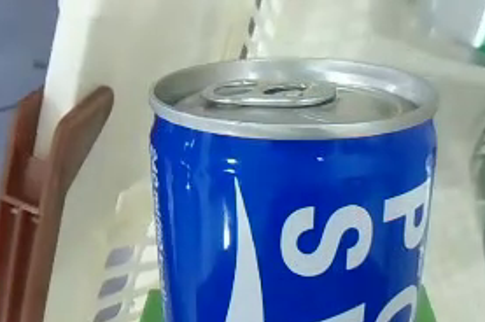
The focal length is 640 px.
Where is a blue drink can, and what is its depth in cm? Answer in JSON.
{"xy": [295, 167], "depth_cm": 9.1}
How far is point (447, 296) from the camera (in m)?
0.310
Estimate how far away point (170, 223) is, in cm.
10.3
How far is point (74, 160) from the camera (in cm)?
13.6
